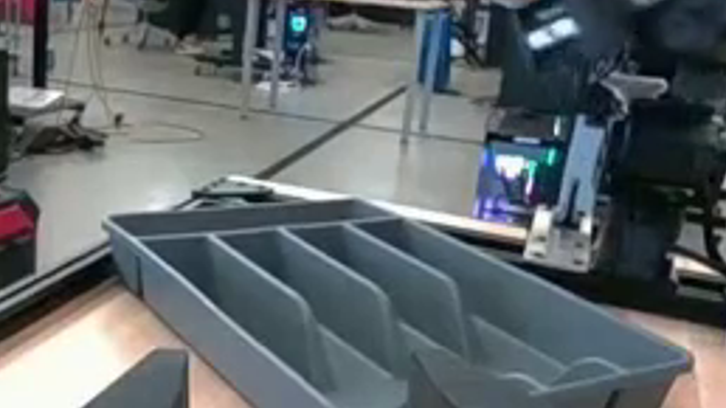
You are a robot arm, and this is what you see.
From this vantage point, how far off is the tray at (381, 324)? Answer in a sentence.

The tray at (381, 324) has a depth from the camera of 583 mm.

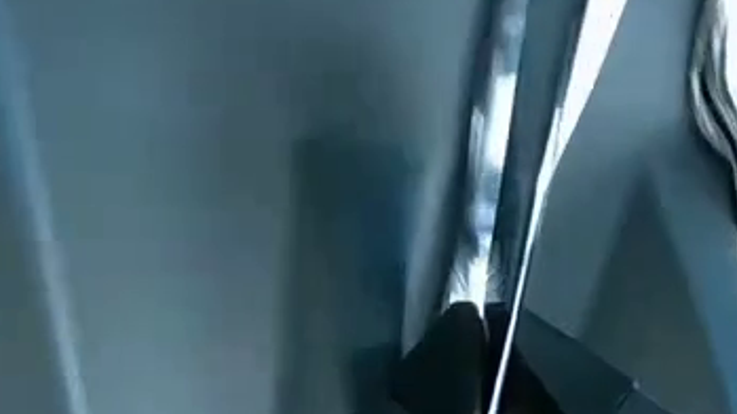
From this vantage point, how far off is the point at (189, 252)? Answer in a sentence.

The point at (189, 252) has a depth from the camera of 114 mm.

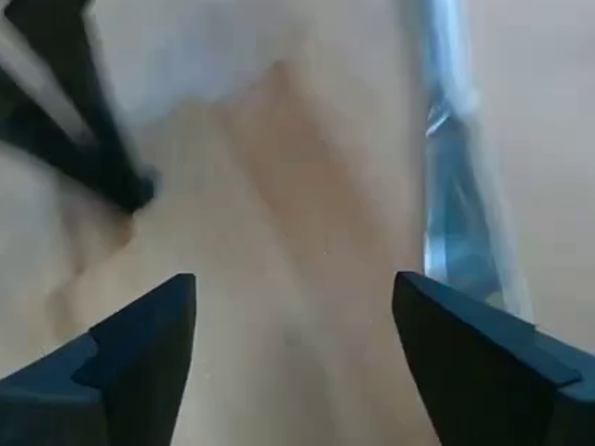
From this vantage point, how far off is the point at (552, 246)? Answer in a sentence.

The point at (552, 246) has a depth from the camera of 126 mm.

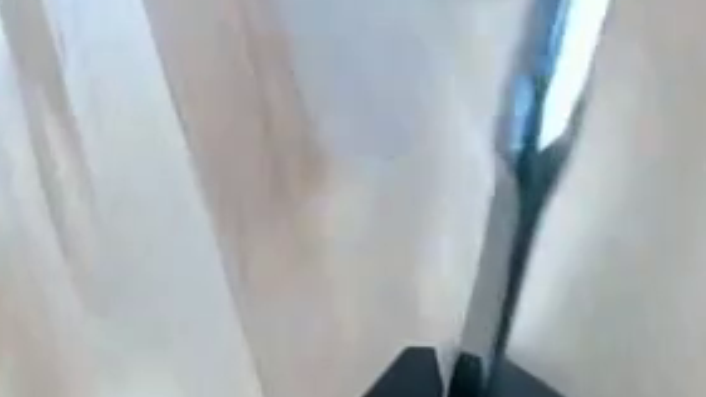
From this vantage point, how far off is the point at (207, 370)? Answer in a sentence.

The point at (207, 370) has a depth from the camera of 135 mm.

